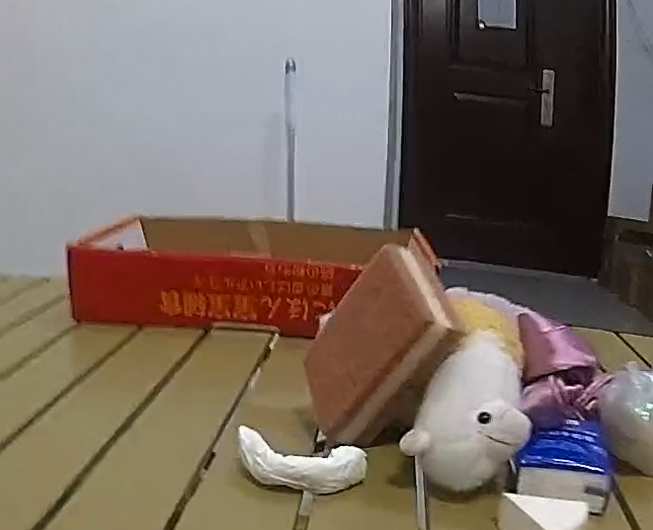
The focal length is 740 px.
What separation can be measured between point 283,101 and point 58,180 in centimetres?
65.7

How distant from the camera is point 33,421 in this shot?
43.1 cm

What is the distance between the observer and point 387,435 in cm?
43.9

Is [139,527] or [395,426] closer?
[139,527]

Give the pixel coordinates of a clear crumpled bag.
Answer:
(645, 412)

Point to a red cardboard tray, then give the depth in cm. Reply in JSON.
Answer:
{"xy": [244, 277], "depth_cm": 63.8}

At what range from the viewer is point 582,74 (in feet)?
12.91

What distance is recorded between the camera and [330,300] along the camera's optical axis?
63.7 centimetres

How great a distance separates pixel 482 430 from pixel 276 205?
62.20 inches

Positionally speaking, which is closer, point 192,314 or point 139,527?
point 139,527

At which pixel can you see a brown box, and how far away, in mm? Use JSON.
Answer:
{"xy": [382, 349], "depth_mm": 401}

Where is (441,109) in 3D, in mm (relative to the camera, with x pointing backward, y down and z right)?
(-4077, -887, 658)

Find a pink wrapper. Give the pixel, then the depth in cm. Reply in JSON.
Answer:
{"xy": [552, 365], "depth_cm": 40.5}

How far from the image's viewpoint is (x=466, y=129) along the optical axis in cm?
407.4

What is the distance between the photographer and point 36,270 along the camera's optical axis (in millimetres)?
1990

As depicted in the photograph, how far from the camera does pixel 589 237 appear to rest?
4081 mm

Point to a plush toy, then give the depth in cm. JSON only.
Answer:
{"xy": [470, 401], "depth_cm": 36.9}

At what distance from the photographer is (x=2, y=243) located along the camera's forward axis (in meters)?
2.00

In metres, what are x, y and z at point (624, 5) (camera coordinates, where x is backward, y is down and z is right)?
(-3.819, -1.536, 1.741)

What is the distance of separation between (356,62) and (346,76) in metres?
0.04

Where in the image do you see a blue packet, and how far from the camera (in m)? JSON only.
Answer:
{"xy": [563, 458], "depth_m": 0.375}

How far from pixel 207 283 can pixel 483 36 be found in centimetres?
371.9

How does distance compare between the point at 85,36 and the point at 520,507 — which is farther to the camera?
the point at 85,36
